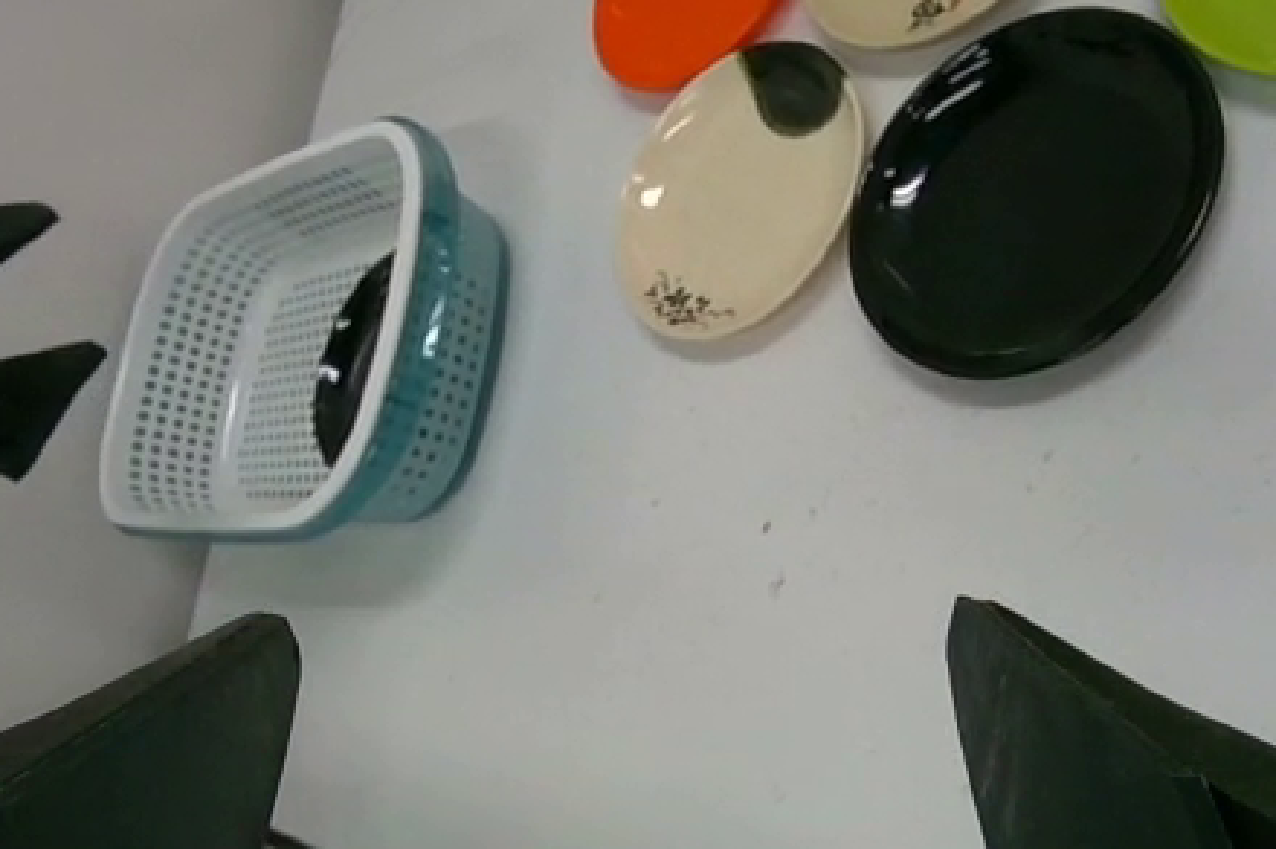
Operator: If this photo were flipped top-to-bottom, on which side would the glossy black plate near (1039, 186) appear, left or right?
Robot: right
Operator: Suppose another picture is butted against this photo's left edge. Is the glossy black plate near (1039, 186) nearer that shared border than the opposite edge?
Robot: no
